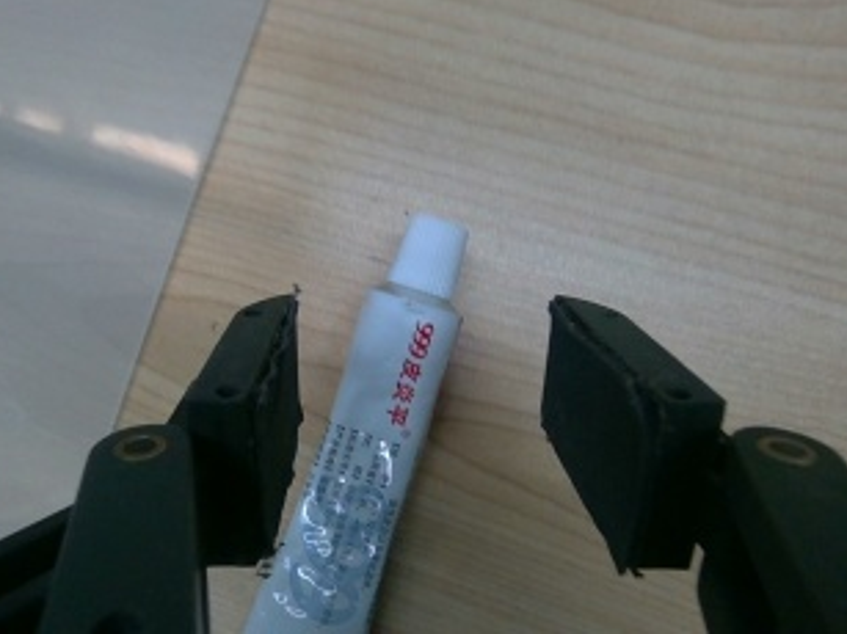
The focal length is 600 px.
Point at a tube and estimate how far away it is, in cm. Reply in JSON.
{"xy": [318, 594], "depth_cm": 12.4}
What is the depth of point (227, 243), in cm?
14.8
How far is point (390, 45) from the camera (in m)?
0.15
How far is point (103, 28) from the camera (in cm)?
15.3
